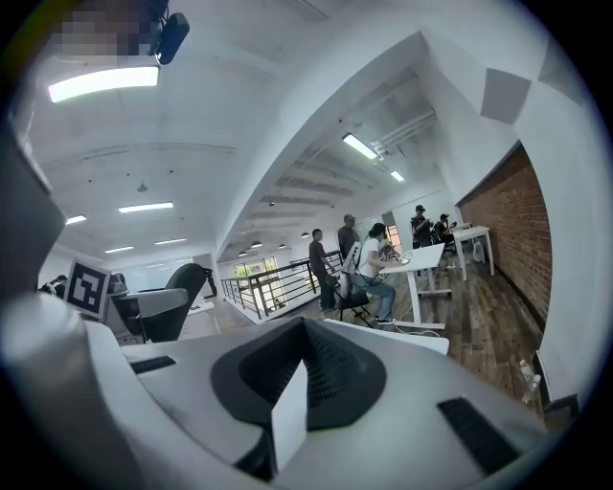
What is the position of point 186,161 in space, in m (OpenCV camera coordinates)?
(-2.176, -1.502, 1.955)

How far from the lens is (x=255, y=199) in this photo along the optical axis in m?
2.008

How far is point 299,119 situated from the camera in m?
0.948

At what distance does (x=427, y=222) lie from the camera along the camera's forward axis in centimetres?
264.3

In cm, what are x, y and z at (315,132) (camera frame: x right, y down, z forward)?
(7.7, -93.3, 103.3)

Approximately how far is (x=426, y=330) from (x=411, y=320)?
0.299 meters

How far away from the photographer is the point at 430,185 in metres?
3.742

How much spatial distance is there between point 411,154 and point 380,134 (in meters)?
1.408

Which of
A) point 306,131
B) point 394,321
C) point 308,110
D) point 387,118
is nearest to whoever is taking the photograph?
point 308,110

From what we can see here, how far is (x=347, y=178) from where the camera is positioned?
420.0cm

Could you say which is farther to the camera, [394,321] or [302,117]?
[394,321]

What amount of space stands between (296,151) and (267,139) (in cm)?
43.5

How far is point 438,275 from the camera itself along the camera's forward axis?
216.2 centimetres

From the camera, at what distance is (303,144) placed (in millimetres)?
1147

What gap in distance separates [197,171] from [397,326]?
4186 millimetres

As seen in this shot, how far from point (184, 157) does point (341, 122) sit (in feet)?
9.216

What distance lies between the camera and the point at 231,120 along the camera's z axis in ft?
5.028

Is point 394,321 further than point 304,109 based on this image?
Yes

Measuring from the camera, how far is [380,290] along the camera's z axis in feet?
5.333

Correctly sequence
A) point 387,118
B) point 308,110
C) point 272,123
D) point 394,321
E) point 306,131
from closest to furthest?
point 308,110
point 306,131
point 272,123
point 394,321
point 387,118

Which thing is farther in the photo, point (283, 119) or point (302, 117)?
point (283, 119)

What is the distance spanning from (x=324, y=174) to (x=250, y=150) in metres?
2.316

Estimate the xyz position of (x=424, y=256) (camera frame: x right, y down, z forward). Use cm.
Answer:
(130.2, 14.3, 132.8)
